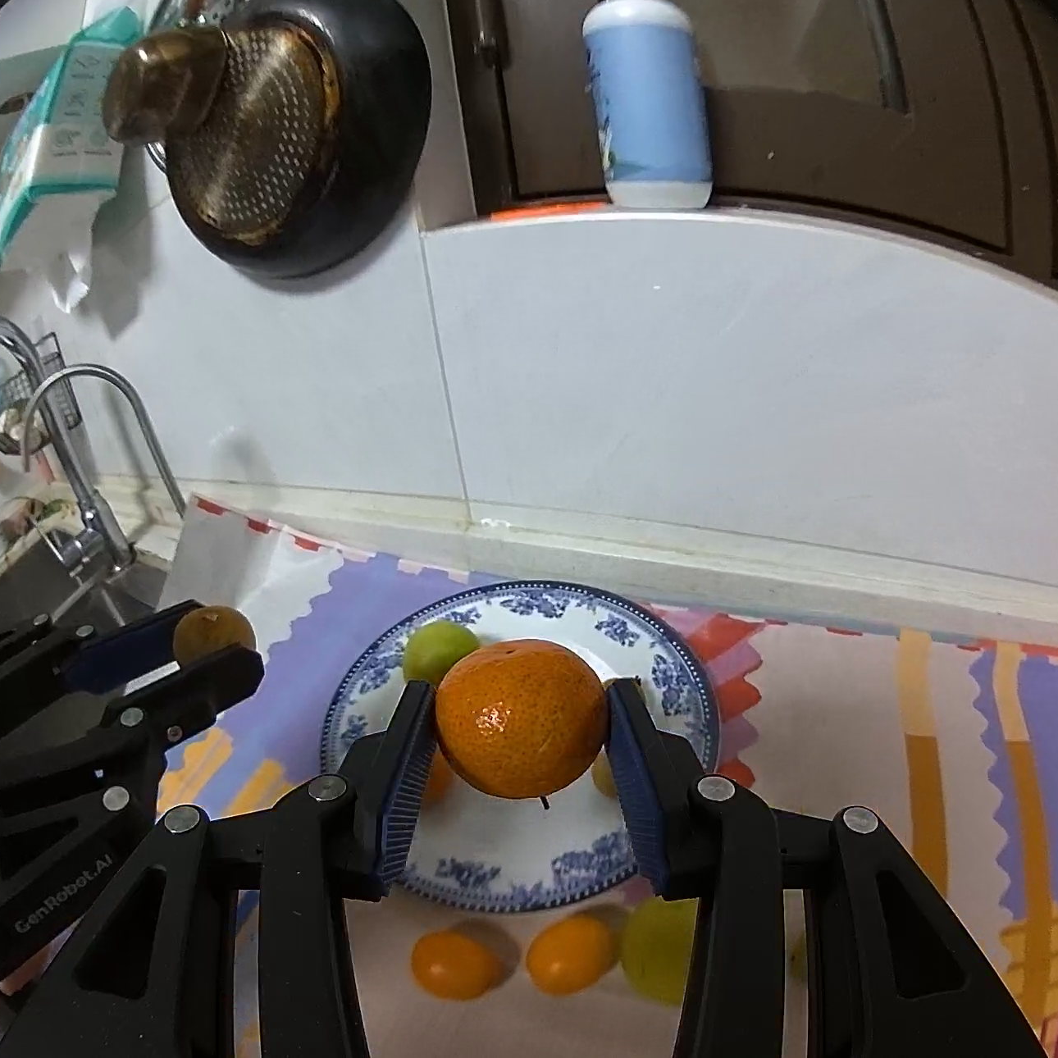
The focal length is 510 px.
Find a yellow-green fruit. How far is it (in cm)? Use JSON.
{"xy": [656, 947], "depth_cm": 13.7}
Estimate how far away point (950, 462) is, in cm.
20.6
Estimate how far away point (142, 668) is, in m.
0.132
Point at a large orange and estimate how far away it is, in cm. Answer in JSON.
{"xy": [521, 717], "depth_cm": 9.8}
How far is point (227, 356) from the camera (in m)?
0.355
